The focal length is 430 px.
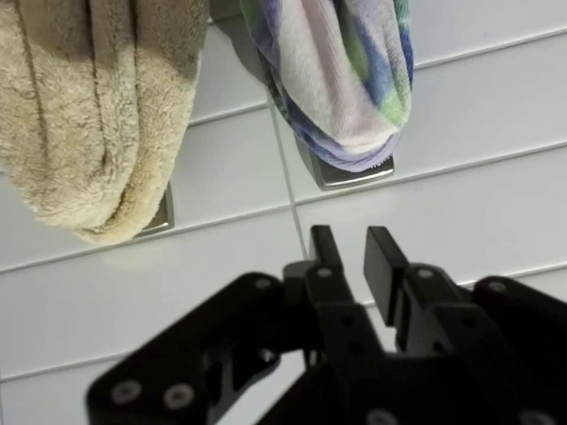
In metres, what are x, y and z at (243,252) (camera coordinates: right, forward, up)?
(-0.028, 0.294, -0.028)

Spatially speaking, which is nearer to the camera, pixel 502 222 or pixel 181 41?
pixel 181 41

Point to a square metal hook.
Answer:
[354,177]

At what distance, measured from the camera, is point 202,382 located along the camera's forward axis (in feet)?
0.28

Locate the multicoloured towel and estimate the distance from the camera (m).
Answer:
(339,71), 0.208 m

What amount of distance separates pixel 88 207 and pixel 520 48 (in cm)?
29.2

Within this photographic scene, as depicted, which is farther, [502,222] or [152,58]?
[502,222]

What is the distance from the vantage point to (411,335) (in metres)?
0.13

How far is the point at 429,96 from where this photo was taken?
0.981 ft

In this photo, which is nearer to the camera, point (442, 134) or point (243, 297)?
point (243, 297)

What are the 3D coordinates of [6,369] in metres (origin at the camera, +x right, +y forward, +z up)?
(-0.193, 0.298, -0.110)

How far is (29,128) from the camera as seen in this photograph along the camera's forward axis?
203 mm

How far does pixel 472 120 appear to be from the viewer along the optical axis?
11.56 inches

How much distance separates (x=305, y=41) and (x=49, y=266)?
0.769ft

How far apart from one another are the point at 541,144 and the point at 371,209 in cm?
11.8

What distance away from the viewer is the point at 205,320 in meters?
0.10

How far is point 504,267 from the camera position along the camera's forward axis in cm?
27.8

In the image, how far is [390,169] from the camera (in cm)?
28.3

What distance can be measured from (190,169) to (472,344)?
0.807 ft

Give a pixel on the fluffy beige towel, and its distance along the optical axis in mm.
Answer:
[85, 118], 208 mm
